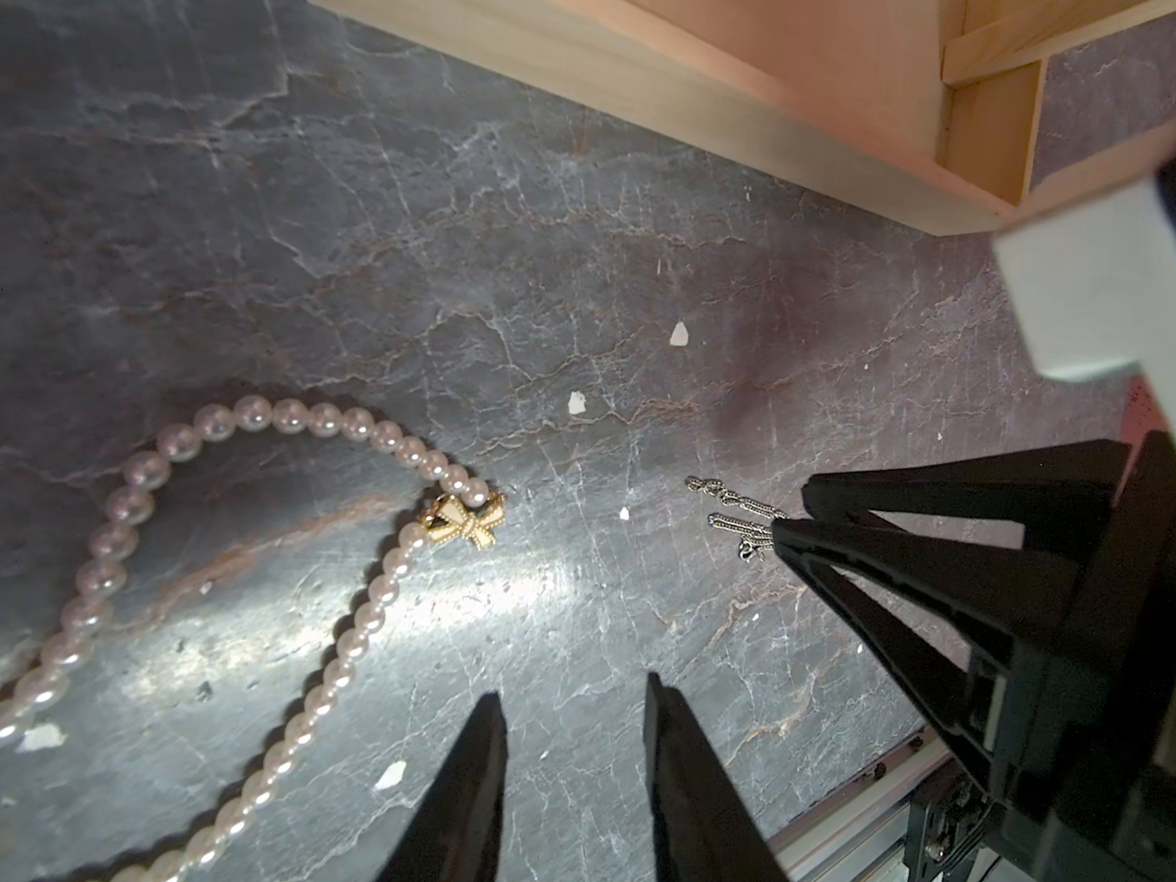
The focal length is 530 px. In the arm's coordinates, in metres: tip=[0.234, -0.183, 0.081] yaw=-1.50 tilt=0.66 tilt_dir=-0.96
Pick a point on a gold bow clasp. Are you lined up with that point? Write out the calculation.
Gold bow clasp: at (466, 521)
Spot straight below the gripper: (444, 572)
Gap right in the picture ≈ 0.004 m
Gap up in the picture ≈ 0.016 m
Picture right, in the arm's axes = (cos(yaw), sin(yaw)) = (cos(-1.50), sin(-1.50)) = (0.071, -0.997)
Picture up, in the arm's axes = (-sin(yaw), cos(yaw)) = (0.997, 0.071)
Move = gap right * picture right + gap up * picture up = 0.004 * (0.071, -0.997) + 0.016 * (0.997, 0.071) = (0.016, -0.003) m
Goal = tip + move = (0.234, -0.183) + (0.016, -0.003) = (0.250, -0.186) m
Length of the move = sqrt(0.016^2 + (-0.003)^2) = 0.016 m
Lined up (within 0.02 m)? 0.016 < 0.02, so yes
